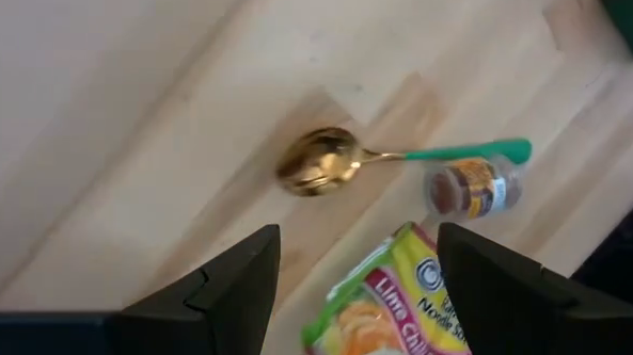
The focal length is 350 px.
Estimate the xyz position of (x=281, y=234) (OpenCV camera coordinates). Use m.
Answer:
(-0.023, 0.038, 0.232)

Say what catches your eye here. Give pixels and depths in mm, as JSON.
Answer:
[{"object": "packet", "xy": [396, 301], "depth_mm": 227}, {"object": "green handle", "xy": [471, 151], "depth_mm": 249}, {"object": "jar", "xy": [471, 187], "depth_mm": 219}]

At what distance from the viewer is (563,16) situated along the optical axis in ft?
0.772

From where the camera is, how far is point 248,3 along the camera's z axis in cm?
18.3

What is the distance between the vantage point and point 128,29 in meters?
0.173

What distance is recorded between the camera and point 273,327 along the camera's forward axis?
0.838 feet

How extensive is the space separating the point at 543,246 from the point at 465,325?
276 mm

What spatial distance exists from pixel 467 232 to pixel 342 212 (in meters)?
0.146

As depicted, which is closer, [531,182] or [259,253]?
[259,253]

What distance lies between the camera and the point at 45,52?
0.168 meters

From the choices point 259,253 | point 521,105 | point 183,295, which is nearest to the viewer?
point 183,295

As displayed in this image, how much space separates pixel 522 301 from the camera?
2.55 inches

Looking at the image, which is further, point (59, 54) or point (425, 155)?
point (425, 155)

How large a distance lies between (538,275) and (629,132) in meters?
0.324

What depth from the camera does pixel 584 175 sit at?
0.954 ft

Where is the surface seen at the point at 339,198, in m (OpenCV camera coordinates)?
(0.016, 0.015, 0.235)

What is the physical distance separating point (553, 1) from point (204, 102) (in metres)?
0.242

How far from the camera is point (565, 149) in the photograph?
275 millimetres
